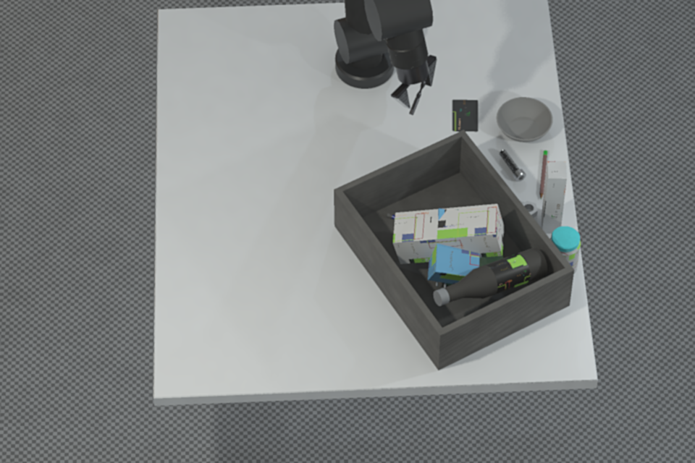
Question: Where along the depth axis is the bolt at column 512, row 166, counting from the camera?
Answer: 15 ft

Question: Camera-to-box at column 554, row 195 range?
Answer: 14 ft

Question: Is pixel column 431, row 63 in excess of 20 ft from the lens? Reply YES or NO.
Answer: NO

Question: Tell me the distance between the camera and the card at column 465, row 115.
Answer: 15 ft

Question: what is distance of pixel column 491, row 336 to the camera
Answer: 14 ft

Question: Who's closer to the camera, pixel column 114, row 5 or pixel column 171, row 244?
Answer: pixel column 171, row 244

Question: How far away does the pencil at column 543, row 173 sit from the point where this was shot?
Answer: 15 ft

